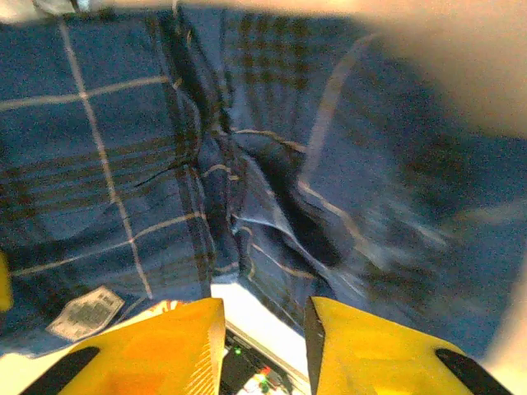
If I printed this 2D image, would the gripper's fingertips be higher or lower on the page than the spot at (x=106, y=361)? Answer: higher
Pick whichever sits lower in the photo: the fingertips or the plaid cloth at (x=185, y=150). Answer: the fingertips
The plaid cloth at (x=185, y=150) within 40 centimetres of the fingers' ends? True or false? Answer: true
